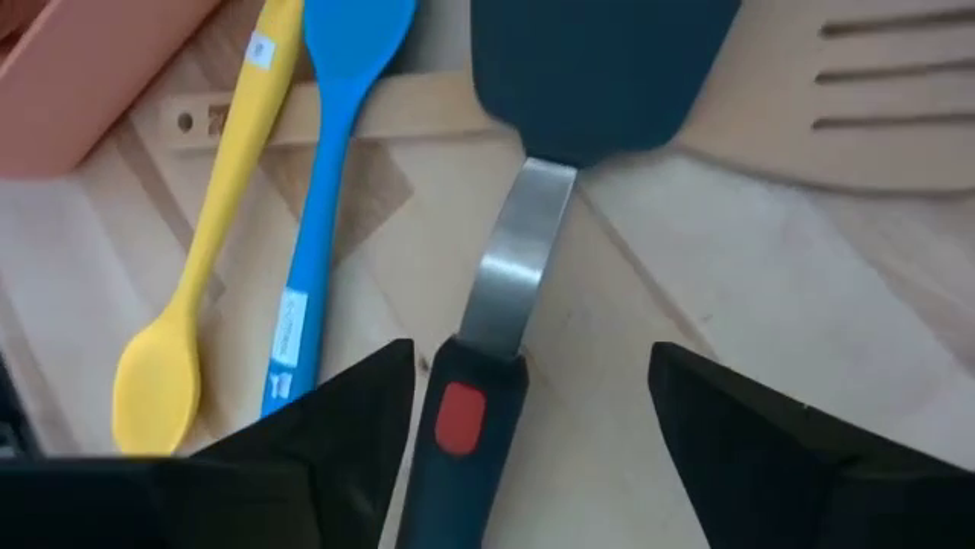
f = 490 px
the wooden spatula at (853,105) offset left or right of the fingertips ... Right by 82 mm.
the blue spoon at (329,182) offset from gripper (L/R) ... Left by 65 mm.
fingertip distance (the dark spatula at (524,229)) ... 41 mm.
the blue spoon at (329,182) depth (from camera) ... 169 mm.
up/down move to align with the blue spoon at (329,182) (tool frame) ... Up by 26 mm.
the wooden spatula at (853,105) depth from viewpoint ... 123 mm.
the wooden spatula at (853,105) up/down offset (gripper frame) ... Up by 53 mm.
